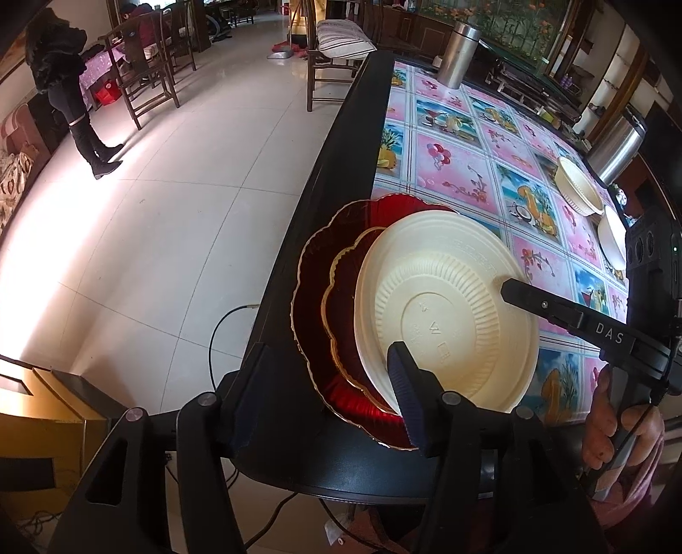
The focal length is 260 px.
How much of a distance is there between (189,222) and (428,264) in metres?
1.239

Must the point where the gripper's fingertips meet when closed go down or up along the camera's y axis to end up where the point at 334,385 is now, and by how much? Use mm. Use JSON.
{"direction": "down", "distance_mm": 30}

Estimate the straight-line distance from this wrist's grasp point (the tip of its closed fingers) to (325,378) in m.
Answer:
0.032

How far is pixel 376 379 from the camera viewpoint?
121 mm

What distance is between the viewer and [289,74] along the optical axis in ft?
6.071

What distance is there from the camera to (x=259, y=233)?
112.8cm

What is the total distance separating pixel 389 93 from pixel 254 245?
854 millimetres

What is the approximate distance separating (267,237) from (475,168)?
0.935 meters

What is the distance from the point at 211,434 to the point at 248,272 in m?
1.037

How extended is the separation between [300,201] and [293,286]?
100 millimetres

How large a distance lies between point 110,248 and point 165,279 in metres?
0.480

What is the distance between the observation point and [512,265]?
165mm

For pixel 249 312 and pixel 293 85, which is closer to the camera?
pixel 249 312

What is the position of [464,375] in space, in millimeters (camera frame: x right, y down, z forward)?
(98, 69, 160)

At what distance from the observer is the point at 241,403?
7.5 cm

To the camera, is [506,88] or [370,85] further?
[506,88]

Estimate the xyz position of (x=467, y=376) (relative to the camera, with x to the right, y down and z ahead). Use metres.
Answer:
(0.100, 0.070, 0.159)

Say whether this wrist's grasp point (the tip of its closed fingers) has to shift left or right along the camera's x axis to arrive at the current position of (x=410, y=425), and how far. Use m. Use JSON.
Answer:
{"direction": "right", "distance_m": 0.029}

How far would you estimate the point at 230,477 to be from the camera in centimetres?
72.5

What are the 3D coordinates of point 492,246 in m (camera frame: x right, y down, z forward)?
(0.124, -0.025, 0.169)

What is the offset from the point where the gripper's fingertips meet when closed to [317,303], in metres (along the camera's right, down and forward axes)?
(-0.006, -0.018, 0.048)

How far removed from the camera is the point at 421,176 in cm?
30.3

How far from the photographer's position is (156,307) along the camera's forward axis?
3.149 ft

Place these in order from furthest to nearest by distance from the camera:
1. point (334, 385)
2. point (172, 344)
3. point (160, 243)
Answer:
point (160, 243), point (172, 344), point (334, 385)

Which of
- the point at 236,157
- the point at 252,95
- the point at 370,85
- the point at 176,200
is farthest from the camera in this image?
the point at 252,95

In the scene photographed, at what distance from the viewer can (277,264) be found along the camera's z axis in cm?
23.9

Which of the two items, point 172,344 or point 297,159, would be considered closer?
point 172,344
